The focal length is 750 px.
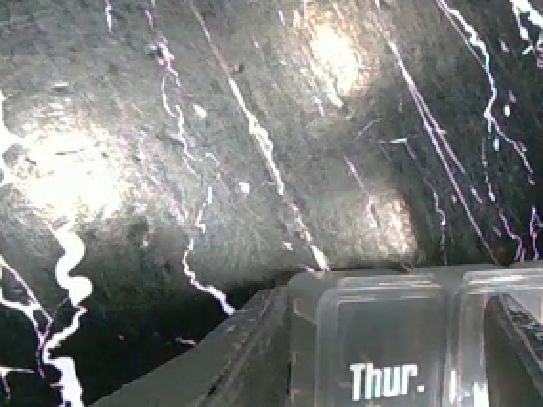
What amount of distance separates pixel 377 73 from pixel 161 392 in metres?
0.091

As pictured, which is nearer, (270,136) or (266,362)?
(266,362)

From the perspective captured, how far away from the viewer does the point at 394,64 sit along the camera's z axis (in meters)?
0.163

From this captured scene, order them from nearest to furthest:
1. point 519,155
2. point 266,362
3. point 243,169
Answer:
point 266,362, point 243,169, point 519,155

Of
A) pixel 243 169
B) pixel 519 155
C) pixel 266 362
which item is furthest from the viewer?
pixel 519 155

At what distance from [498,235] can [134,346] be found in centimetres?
8.8

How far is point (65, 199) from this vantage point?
13.9 centimetres

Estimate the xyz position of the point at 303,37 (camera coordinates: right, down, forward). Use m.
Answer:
(0.007, -0.034, 0.155)

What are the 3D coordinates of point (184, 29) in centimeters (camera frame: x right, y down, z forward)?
(-1.6, -3.3, 14.6)

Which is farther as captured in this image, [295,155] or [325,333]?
[295,155]

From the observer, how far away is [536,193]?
0.179 m

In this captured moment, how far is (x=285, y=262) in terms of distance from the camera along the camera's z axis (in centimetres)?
15.5

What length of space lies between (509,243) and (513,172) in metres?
0.017

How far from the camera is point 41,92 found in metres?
0.137

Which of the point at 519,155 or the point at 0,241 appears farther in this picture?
the point at 519,155

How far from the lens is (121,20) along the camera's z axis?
0.142m

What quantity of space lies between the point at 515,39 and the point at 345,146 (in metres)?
0.054

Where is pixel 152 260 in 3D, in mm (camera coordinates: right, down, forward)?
(-22, 11, 145)

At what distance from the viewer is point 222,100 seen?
0.149 metres

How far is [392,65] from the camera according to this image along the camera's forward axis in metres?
0.163

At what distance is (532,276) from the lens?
15.1 cm

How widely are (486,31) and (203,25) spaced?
0.069 meters

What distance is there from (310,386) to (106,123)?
0.198 ft
